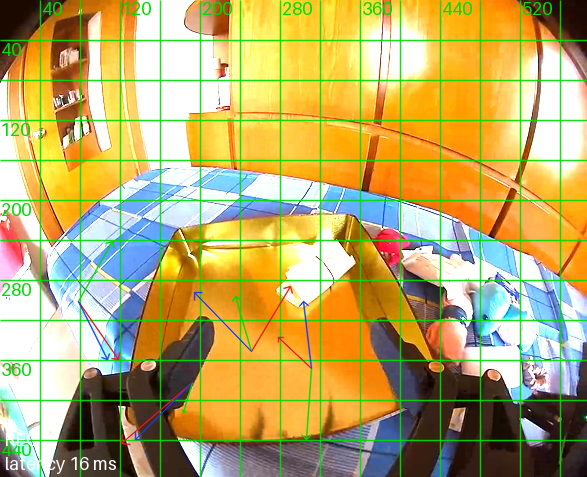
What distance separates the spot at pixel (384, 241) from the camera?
11.9 inches
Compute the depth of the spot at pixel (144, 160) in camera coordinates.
55.6 inches
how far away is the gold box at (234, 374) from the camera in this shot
7.9 inches
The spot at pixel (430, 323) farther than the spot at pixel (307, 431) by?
3.3 inches
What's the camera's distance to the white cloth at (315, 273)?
10.7 inches
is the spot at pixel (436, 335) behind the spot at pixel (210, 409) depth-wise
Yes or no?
yes
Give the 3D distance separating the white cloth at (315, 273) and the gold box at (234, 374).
5.8 inches
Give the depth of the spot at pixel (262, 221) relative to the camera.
12.6 inches
